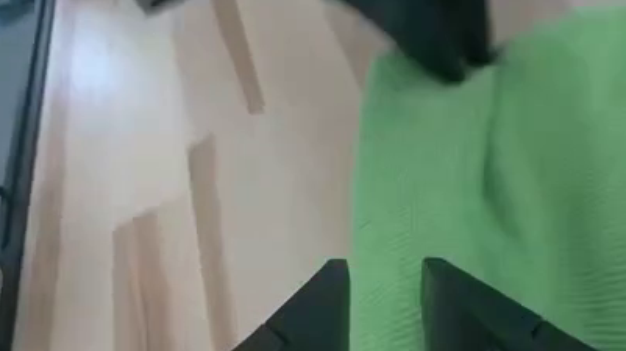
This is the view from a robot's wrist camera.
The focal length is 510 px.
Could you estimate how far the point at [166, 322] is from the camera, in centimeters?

20.9 cm from the camera.

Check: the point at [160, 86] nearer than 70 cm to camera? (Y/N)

Y.

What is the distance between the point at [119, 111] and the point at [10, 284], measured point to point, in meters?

I'd say 0.110 m.

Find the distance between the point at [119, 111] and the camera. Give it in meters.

That's 0.304 m.

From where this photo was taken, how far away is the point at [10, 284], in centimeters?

It's about 25.0 cm away.

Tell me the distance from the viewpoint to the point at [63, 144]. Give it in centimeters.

Depth: 31.0 cm.

